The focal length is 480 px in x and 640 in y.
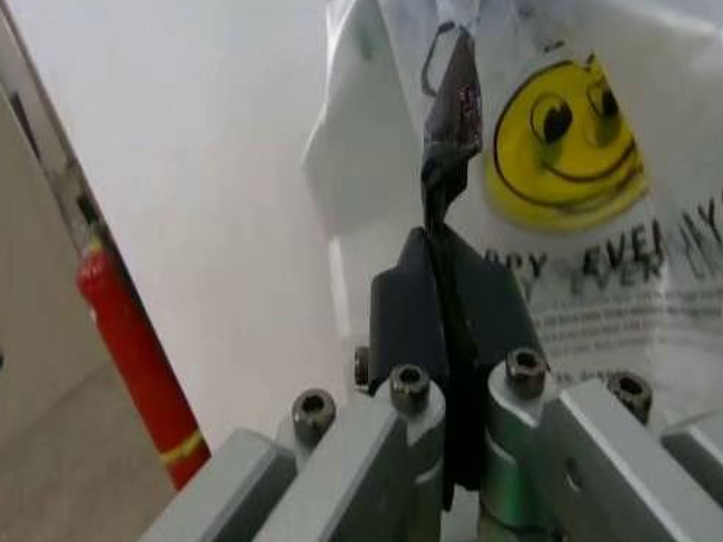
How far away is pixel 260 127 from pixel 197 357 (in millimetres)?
409

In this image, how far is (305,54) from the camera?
498mm

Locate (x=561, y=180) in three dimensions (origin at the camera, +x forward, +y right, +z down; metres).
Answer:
(0.367, 0.159, -0.054)

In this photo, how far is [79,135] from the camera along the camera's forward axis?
79.6 centimetres

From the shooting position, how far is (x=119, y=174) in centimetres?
78.2

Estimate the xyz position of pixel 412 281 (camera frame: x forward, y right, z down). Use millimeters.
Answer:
(117, 13, 2)

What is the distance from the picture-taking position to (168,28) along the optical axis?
59.6cm

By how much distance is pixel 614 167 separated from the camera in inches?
13.78

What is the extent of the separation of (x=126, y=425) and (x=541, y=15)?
1511 mm

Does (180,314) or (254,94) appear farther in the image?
(180,314)

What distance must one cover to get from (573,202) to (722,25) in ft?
0.43

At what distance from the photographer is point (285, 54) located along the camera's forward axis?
512 millimetres

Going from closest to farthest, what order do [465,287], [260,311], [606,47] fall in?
1. [465,287]
2. [606,47]
3. [260,311]

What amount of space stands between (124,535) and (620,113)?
1.12 meters

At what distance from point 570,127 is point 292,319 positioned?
1.396 ft

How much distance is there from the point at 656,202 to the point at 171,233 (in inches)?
26.29

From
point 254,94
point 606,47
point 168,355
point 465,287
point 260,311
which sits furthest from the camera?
point 168,355

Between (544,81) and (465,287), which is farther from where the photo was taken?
(544,81)

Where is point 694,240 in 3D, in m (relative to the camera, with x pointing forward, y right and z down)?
(0.305, 0.223, -0.015)

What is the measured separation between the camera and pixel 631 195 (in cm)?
34.9

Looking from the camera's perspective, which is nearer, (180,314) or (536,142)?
(536,142)

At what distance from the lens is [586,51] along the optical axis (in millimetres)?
331

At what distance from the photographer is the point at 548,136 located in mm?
363
